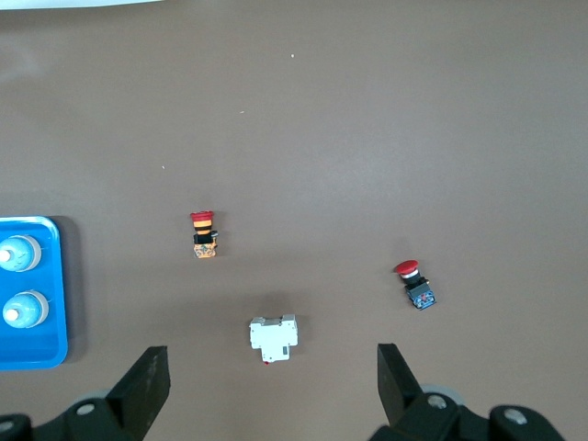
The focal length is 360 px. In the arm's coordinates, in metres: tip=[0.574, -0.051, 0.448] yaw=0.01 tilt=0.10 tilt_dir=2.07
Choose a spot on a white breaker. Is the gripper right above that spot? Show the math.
White breaker: pixel (272, 335)
Where the gripper would land: (300, 249)
Offset right in the picture ≈ -0.047 m
Offset up in the picture ≈ -0.140 m
Picture right, in the arm's axes = (cos(yaw), sin(yaw)) = (cos(0.01), sin(0.01)) = (1.000, 0.010)
Picture up, in the arm's axes = (-sin(yaw), cos(yaw)) = (-0.010, 1.000)
Move = offset right × picture right + offset up × picture up = -0.047 × (1.000, 0.010) + (-0.140) × (-0.010, 1.000) = (-0.046, -0.140) m
Goal = tip + move = (0.574, -0.051) + (-0.046, -0.140) = (0.528, -0.191) m
Distance to move = √((-0.046)² + (-0.140)²) = 0.147 m
Lined up (within 0.02 m)? 0.147 ≥ 0.02, so no
